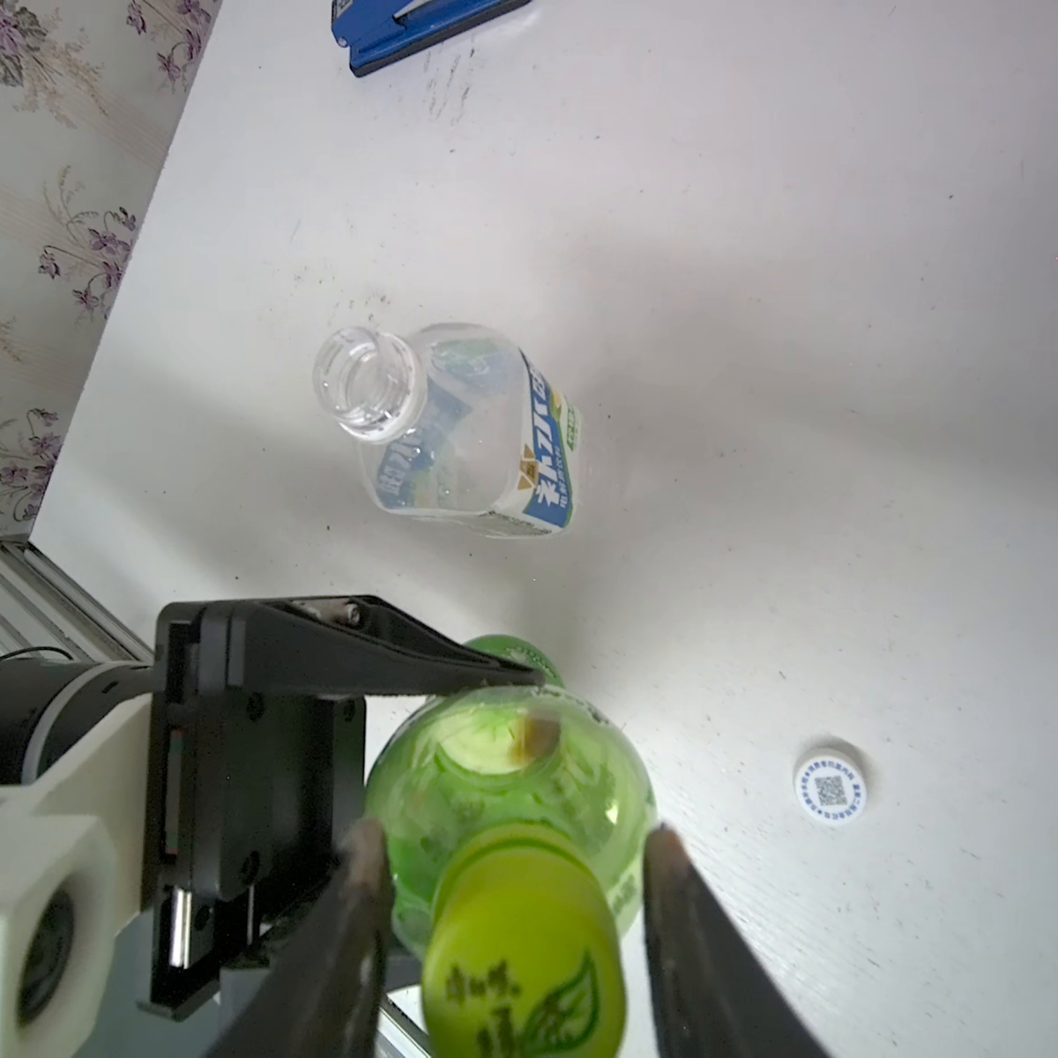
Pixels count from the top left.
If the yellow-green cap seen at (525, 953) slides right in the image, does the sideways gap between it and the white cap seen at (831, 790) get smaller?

yes

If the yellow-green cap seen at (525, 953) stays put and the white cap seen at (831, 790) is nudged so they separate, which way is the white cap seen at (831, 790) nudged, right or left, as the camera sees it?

right

